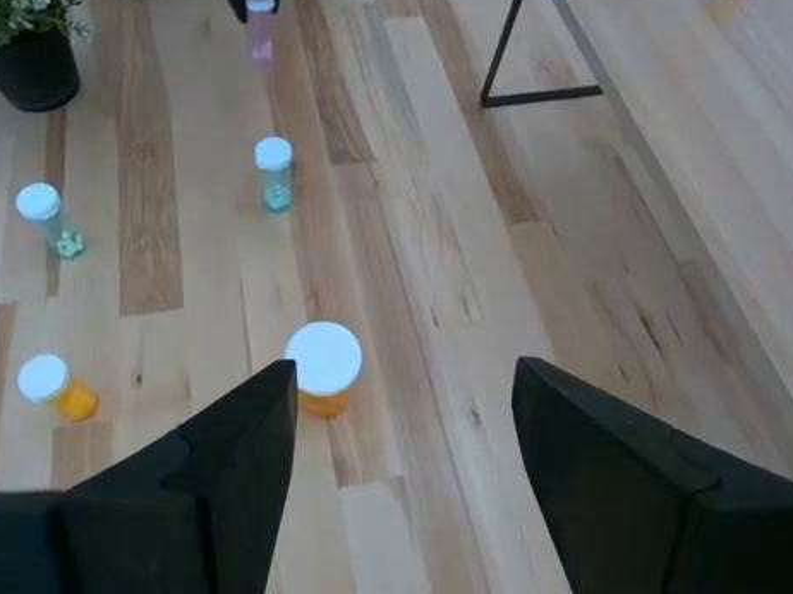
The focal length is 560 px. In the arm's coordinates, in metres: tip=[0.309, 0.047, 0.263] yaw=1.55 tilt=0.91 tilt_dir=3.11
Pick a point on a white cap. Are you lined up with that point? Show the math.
White cap: at (323, 345)
Where the gripper would land, going straight down: (367, 551)
Error right in the image ~ -0.028 m
Error up in the image ~ 0.103 m
Image right, in the arm's axes = (cos(yaw), sin(yaw)) = (cos(1.55), sin(1.55)) = (0.021, 1.000)
Image up, in the arm's axes = (-sin(yaw), cos(yaw)) = (-1.000, 0.021)
Move = error right * image right + error up * image up = -0.028 * (0.021, 1.000) + 0.103 * (-1.000, 0.021) = (-0.104, -0.026) m
Target = tip + move = (0.309, 0.047) + (-0.104, -0.026) = (0.205, 0.021) m
Distance to move = sqrt((-0.104)**2 + (-0.026)**2) = 0.107 m
Lined up (within 0.02 m)? 0.107 >= 0.02, so no
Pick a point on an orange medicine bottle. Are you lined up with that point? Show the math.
Orange medicine bottle: at (45, 381)
Where the gripper would land, going straight down: (367, 551)
Error right in the image ~ -0.187 m
Error up in the image ~ 0.078 m
Image right, in the arm's axes = (cos(yaw), sin(yaw)) = (cos(1.55), sin(1.55)) = (0.021, 1.000)
Image up, in the arm's axes = (-sin(yaw), cos(yaw)) = (-1.000, 0.021)
Move = error right * image right + error up * image up = -0.187 * (0.021, 1.000) + 0.078 * (-1.000, 0.021) = (-0.082, -0.185) m
Target = tip + move = (0.309, 0.047) + (-0.082, -0.185) = (0.227, -0.138) m
Distance to move = sqrt((-0.082)**2 + (-0.185)**2) = 0.202 m
Lined up (within 0.02 m)? 0.202 >= 0.02, so no
